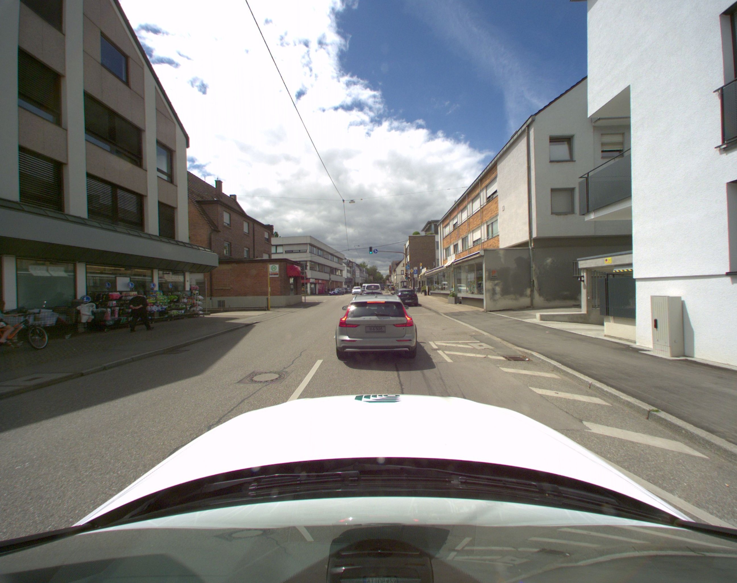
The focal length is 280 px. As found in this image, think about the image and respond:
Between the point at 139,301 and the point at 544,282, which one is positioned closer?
the point at 139,301

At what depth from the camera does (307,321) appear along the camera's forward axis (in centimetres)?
1430

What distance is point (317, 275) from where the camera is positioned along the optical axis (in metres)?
61.5

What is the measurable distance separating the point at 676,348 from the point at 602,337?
6.39 ft

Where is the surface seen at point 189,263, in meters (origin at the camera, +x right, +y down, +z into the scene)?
(-9.60, -1.37, 14.37)

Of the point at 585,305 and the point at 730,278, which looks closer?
the point at 730,278

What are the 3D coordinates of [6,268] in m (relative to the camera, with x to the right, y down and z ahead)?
(-10.77, -0.62, 8.10)

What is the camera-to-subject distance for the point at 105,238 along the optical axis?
392 inches

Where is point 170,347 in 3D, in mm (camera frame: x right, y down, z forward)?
(-6078, 1695, 8235)

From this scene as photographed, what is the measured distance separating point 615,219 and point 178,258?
17661mm

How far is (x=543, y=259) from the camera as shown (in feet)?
49.4

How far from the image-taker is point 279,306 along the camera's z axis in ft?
80.1

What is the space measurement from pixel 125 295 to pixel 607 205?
17352mm

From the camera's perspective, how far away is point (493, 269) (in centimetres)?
1515

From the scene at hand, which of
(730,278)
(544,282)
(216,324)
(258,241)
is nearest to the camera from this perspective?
(730,278)

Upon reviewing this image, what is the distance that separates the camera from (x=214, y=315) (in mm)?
17243

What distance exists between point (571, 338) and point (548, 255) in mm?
8914

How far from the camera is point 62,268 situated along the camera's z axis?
9.55 metres

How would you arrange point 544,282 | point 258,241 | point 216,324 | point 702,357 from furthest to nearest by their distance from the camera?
point 258,241 > point 544,282 > point 216,324 > point 702,357

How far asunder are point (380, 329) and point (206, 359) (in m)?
4.44

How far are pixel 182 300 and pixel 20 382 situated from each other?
1015 cm

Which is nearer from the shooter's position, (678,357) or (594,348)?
(678,357)

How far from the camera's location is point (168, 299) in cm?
1376
